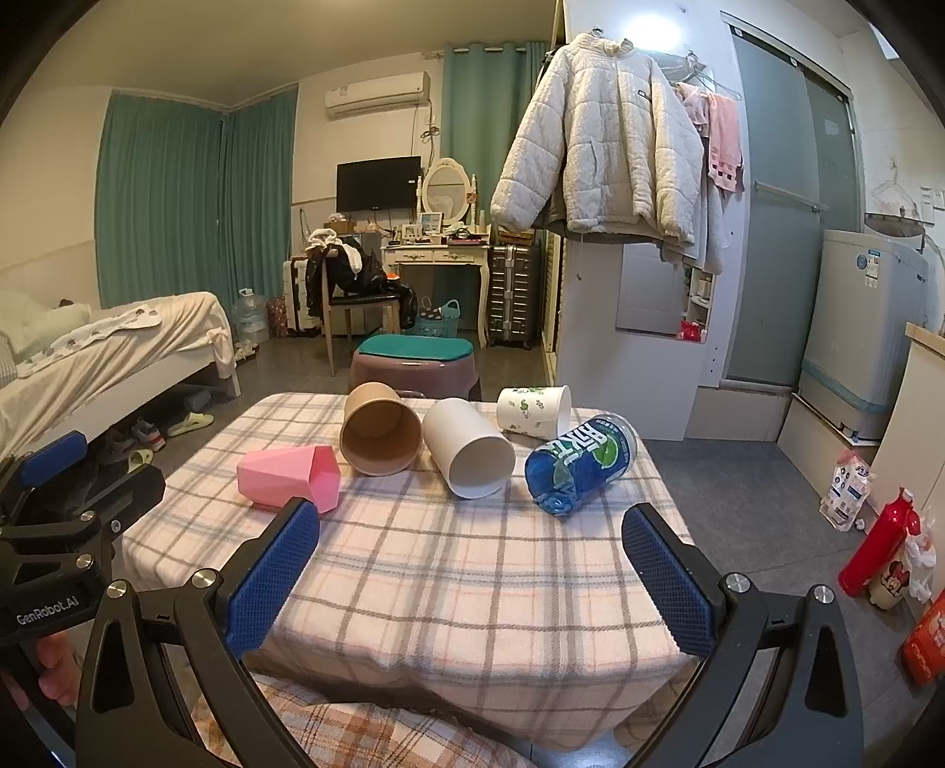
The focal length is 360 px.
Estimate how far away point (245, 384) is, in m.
1.872
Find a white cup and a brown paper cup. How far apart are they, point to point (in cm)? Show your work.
White cup: pixel (473, 457), depth ≈ 35.3 cm
Brown paper cup: pixel (382, 441), depth ≈ 43.7 cm
Offset across the image ≈ 11.2 cm
Depth offset = 43.7 - 35.3 = 8.4 cm
Distance = sqrt(offset across the image^2 + depth offset^2) = sqrt(11.2^2 + 8.4^2) = 14.0 cm
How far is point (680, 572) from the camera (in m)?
0.070
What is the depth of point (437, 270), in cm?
259.5
